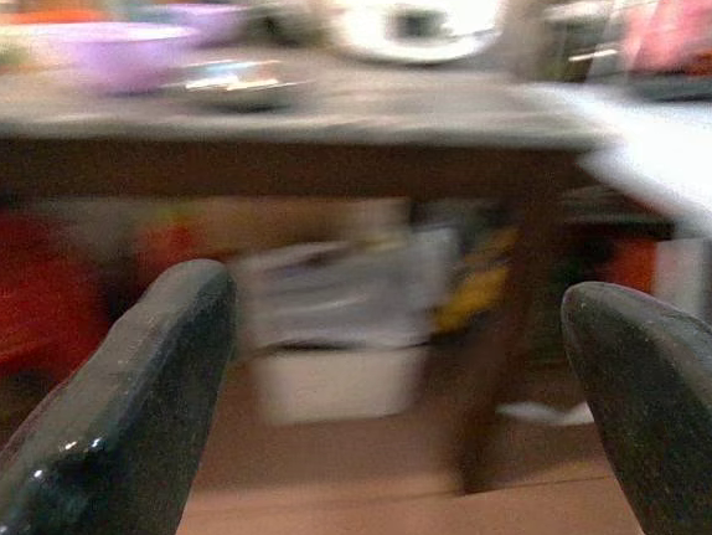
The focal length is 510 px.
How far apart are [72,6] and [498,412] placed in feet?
3.384

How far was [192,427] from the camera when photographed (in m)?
0.078

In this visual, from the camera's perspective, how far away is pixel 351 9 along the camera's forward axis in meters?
0.835

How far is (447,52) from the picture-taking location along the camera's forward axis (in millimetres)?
839

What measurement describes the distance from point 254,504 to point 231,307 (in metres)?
0.939

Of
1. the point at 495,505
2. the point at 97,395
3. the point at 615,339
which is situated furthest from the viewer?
the point at 495,505

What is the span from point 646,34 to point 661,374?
92.8 centimetres

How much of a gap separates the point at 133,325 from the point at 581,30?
109.4cm

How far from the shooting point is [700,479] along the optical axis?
64 mm

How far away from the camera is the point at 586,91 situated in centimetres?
77.5

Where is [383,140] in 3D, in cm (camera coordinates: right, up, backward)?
(2.8, 12.7, -50.5)

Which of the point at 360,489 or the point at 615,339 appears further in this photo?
the point at 360,489

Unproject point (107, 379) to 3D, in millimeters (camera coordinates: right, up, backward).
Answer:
(-31, -14, -63)

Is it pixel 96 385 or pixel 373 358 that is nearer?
pixel 96 385

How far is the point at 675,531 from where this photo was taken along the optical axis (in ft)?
0.227

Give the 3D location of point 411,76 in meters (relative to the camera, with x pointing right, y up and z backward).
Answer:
(0.086, 0.298, -0.781)

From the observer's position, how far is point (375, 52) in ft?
2.745

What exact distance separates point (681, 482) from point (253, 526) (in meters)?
0.947

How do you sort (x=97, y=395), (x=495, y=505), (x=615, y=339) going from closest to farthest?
1. (x=97, y=395)
2. (x=615, y=339)
3. (x=495, y=505)

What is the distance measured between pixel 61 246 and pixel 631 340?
0.946 metres

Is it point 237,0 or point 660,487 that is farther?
point 237,0

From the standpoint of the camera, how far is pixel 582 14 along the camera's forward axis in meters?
0.902

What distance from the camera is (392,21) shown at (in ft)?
2.753
